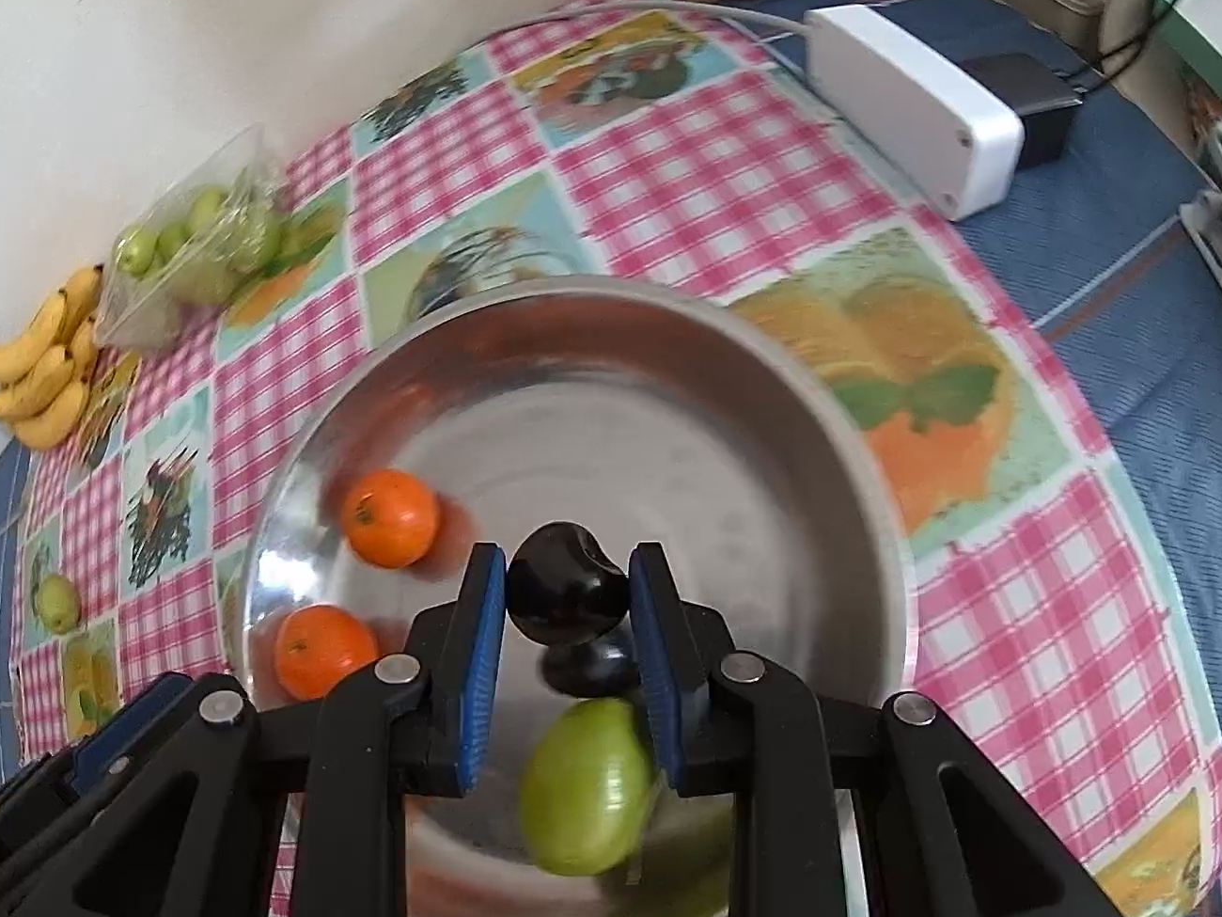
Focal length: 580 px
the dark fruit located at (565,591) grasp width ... 1.0 inches.
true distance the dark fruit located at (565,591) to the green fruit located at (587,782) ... 2.5 inches.
